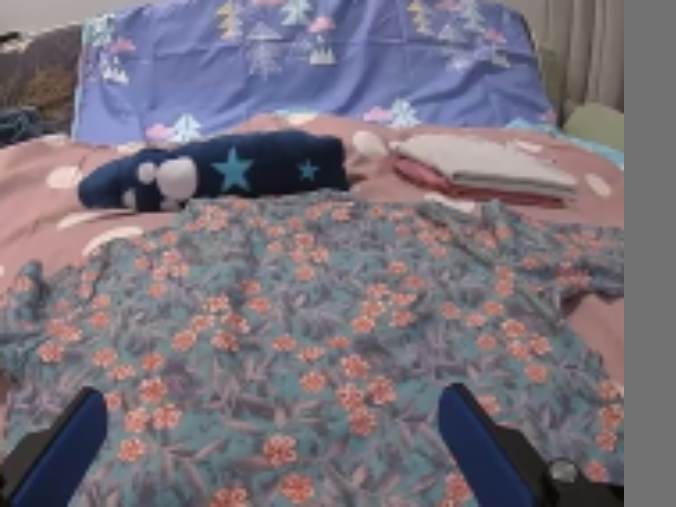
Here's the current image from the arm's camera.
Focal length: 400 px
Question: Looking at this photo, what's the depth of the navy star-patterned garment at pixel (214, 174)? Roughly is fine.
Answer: 50 centimeters

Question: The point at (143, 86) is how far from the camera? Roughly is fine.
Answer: 100 centimeters

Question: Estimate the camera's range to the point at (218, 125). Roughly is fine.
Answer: 101 centimeters

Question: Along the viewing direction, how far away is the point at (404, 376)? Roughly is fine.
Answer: 26 centimeters

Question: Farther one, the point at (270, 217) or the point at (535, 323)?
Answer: the point at (270, 217)

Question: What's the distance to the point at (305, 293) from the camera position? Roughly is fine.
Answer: 33 centimeters

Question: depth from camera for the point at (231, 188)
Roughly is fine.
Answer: 51 centimeters

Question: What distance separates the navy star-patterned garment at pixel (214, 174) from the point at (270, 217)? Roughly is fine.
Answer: 13 centimeters

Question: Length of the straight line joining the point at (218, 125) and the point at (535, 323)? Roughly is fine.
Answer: 93 centimeters

